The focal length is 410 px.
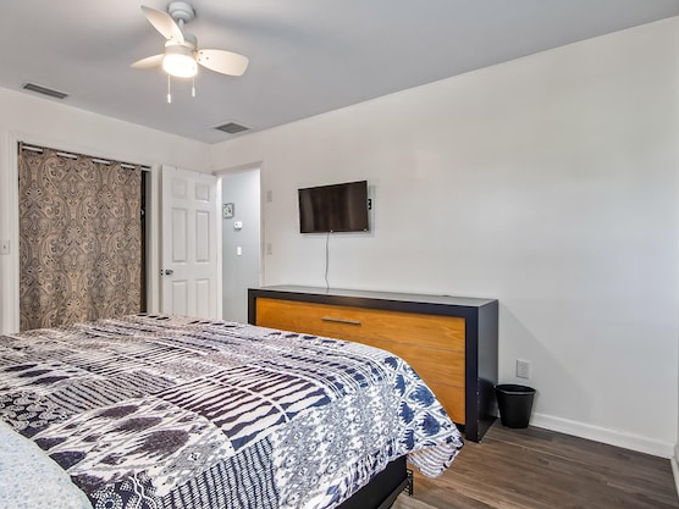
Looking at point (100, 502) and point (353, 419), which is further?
point (353, 419)

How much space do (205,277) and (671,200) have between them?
4157 mm

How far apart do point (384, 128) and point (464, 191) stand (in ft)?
3.00

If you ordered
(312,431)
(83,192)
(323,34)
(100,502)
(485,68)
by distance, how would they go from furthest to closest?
(83,192), (485,68), (323,34), (312,431), (100,502)

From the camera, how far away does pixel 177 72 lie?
2197mm

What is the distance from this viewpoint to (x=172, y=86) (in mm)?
3150

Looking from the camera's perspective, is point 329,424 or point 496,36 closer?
point 329,424

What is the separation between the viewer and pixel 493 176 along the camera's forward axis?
291 centimetres

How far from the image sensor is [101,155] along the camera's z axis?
12.4 feet

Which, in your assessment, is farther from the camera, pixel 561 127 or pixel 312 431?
pixel 561 127

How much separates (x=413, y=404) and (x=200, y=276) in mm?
3528

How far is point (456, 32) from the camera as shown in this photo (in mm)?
2415

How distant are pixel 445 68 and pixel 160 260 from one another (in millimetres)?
3283

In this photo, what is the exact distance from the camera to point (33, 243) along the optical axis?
3361 millimetres

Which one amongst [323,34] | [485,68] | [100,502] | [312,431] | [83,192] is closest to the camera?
[100,502]

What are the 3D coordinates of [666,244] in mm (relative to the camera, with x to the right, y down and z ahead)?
(1839, -58, 2342)

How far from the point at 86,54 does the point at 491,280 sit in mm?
3124

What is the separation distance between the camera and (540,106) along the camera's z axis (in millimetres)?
2727

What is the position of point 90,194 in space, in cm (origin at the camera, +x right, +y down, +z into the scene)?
(-230, -56, 371)

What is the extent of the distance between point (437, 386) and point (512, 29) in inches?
87.3

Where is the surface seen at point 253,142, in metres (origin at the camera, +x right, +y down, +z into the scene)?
(-0.95, -1.24, 4.44)

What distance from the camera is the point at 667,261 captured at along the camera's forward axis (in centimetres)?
234

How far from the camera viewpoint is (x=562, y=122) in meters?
2.65
